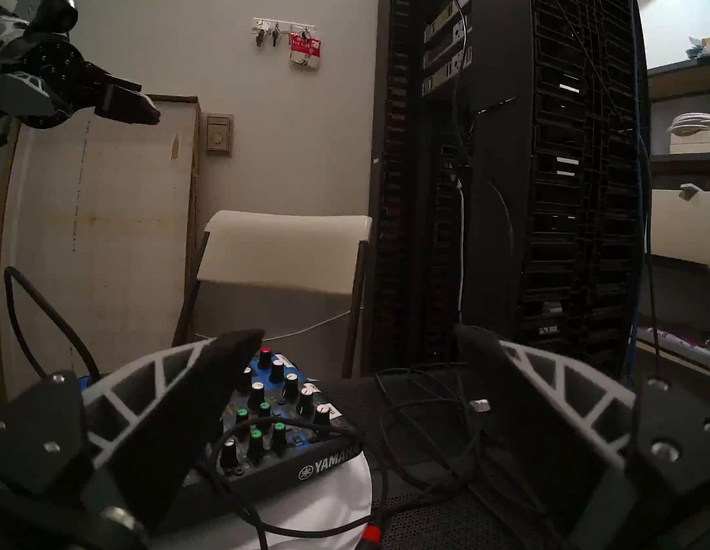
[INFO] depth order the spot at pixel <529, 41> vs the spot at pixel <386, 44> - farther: The spot at pixel <386, 44>
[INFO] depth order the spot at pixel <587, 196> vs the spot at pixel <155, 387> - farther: The spot at pixel <587, 196>
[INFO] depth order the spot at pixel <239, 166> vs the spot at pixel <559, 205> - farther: The spot at pixel <239, 166>
